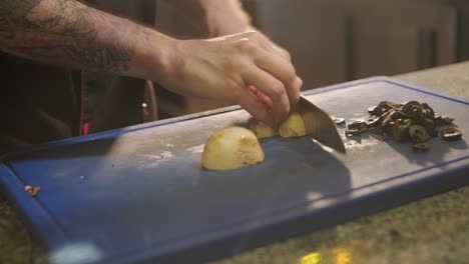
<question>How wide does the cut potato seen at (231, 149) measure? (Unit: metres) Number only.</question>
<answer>0.064</answer>
